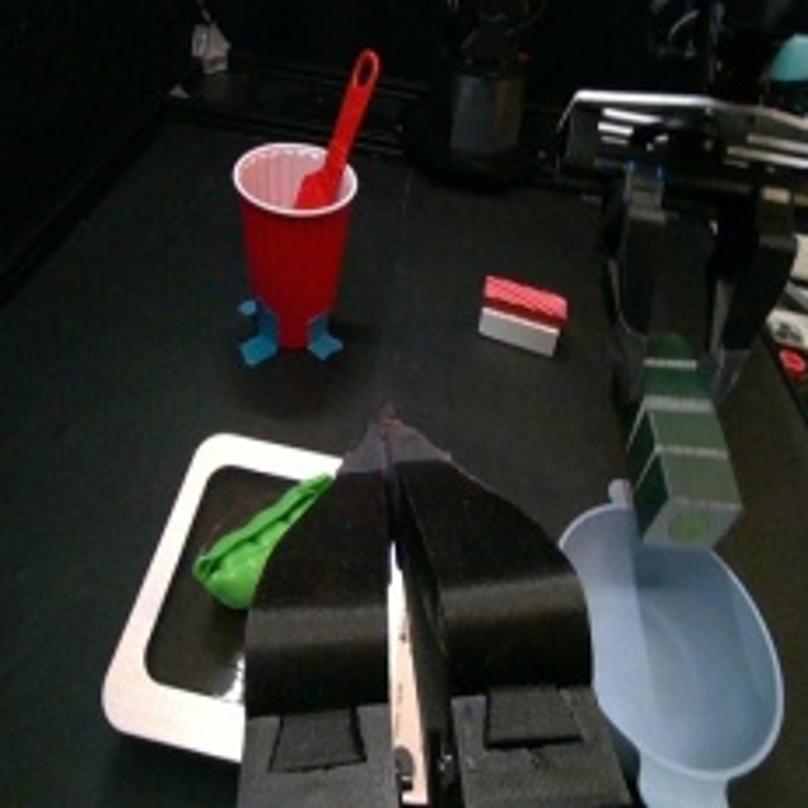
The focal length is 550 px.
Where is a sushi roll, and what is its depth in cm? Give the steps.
Location: (529, 320)
Edge pixels: (483, 305), (561, 327)
Size in the image = sqrt((561 - 483)**2 + (327 - 305)**2) = 81 px
True size ~ 7.1 cm
Distance = focal length * true size / size in the image = 550 * 7.1 / 81 = 48.2 cm
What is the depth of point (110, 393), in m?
0.441
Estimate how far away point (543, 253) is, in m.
0.620
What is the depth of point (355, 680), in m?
0.069
